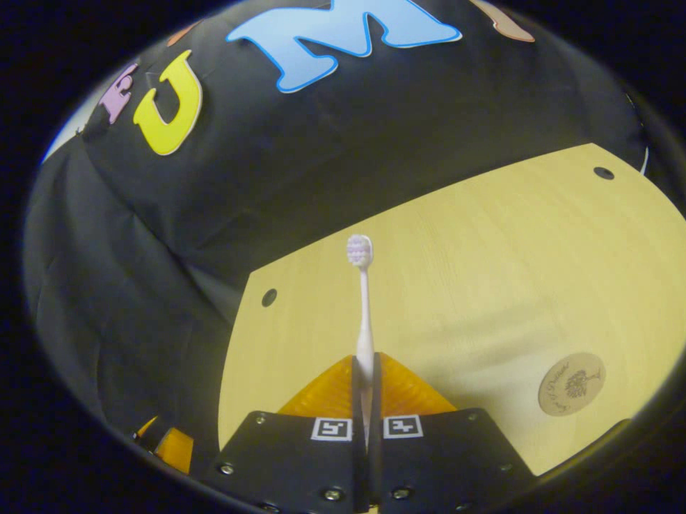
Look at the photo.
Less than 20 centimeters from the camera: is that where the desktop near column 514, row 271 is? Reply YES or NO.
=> NO.
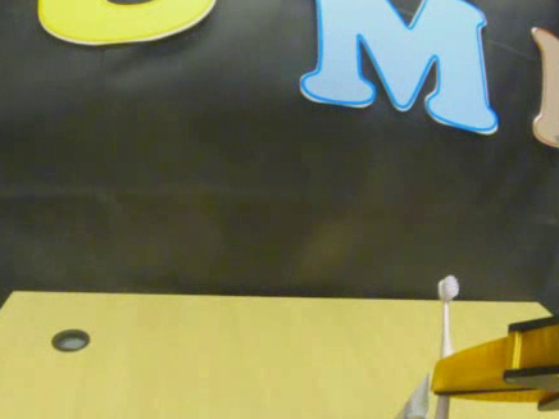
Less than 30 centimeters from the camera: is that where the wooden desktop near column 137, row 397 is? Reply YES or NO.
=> NO.
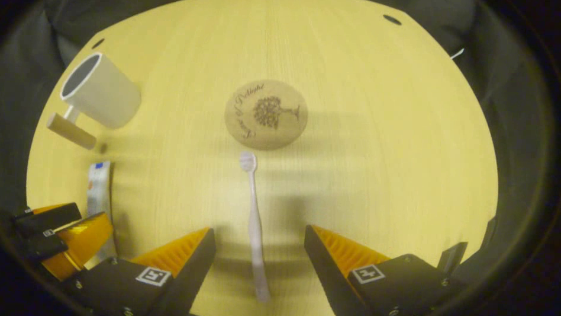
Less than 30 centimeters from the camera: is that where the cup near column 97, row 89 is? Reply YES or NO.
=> YES.
